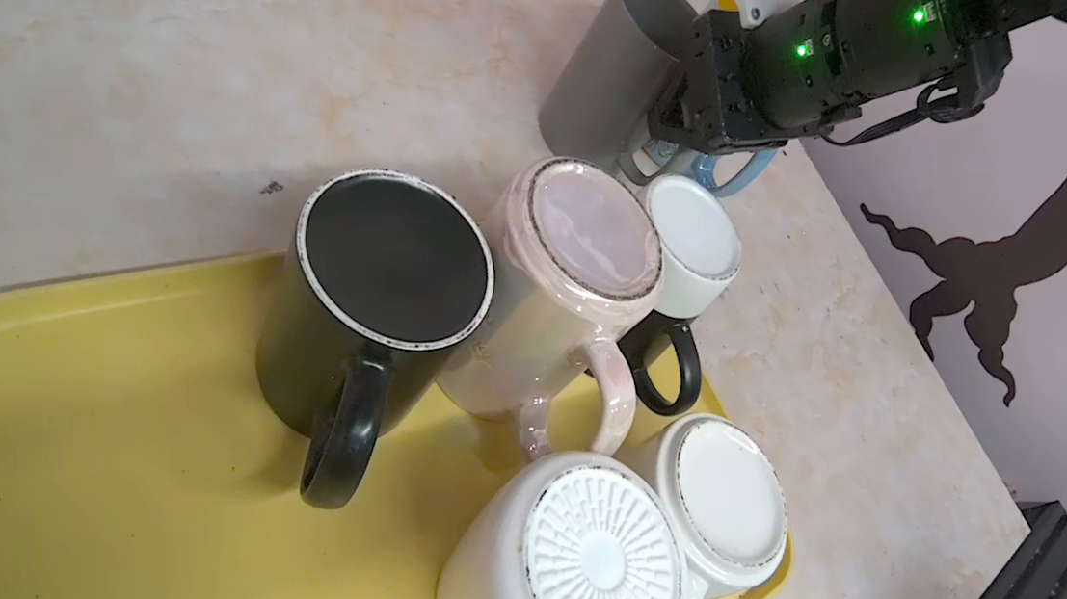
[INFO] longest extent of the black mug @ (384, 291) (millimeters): 121
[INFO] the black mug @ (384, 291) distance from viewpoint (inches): 9.8
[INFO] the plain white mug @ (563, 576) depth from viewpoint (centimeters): 24.5
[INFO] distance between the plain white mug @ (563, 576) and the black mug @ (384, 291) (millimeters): 123
